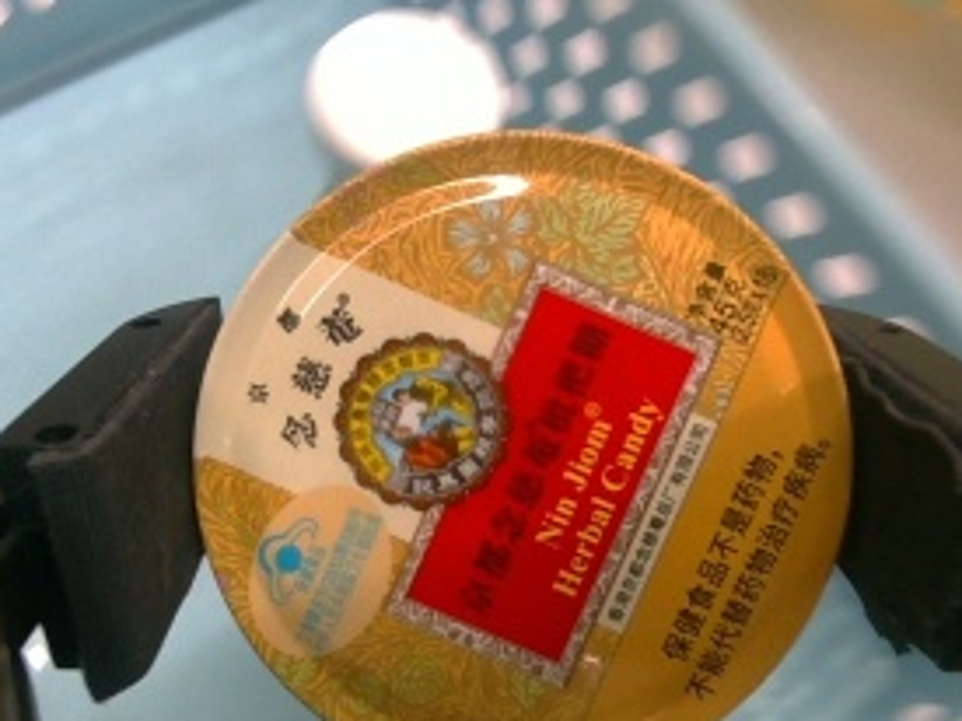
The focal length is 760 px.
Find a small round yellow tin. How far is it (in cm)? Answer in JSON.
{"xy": [522, 432], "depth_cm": 7.0}
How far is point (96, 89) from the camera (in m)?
0.214
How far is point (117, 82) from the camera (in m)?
0.215
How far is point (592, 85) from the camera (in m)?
0.176
